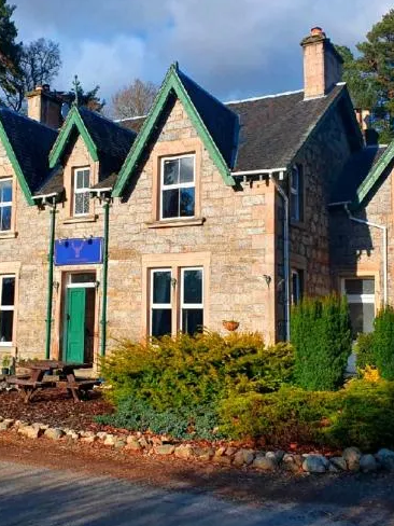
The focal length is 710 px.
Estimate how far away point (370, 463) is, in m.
8.82
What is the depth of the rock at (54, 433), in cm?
1098.4
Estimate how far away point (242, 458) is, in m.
9.27
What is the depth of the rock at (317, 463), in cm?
881.2
